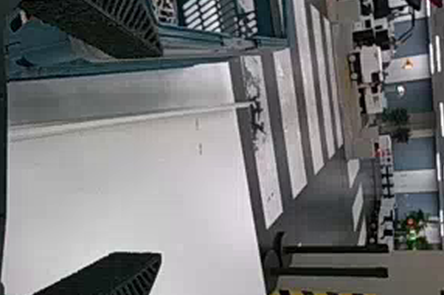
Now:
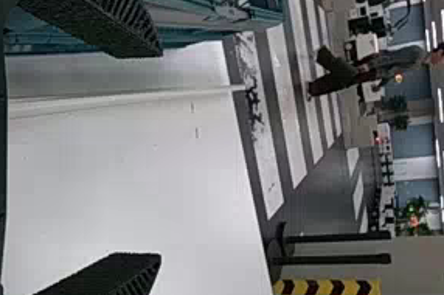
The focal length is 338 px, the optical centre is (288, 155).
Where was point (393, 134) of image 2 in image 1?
[394, 146]
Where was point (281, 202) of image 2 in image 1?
[280, 212]
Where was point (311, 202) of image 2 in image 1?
[310, 213]
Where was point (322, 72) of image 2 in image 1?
[325, 83]
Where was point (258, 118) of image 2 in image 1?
[260, 128]
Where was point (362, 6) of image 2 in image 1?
[367, 19]
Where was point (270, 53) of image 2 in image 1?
[275, 64]
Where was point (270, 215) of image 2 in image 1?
[269, 224]
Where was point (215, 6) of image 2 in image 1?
[223, 40]
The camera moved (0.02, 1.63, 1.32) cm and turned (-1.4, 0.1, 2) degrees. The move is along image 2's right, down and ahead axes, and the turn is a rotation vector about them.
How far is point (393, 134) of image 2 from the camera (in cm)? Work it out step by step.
Same point in image 1: (394, 146)
Lens distortion: small
Without the rotation = (394, 146) rotated by (1.4, -0.1, -2) degrees = (393, 134)
Shift in x = 393 - 393 = 0 px, too small to triangulate
Depth: about 1166.0 cm
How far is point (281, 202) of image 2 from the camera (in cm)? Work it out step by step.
Same point in image 1: (280, 212)
Lens distortion: small
Without the rotation = (280, 212) rotated by (1.4, -0.1, -2) degrees = (281, 204)
Shift in y = 204 - 202 = 2 px, too small to triangulate
Depth: about 294.4 cm
